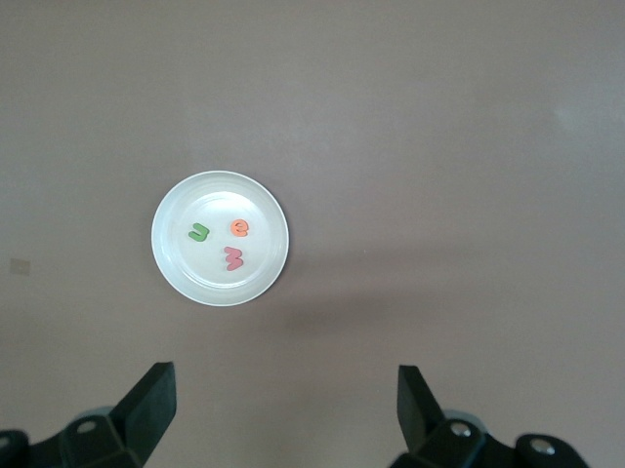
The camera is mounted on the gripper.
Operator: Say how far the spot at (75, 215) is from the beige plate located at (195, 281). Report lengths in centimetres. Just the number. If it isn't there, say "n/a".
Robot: 20.6
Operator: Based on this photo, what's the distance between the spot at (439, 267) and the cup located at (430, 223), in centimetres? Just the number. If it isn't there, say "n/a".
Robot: n/a
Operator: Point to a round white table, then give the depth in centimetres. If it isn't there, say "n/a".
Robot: n/a
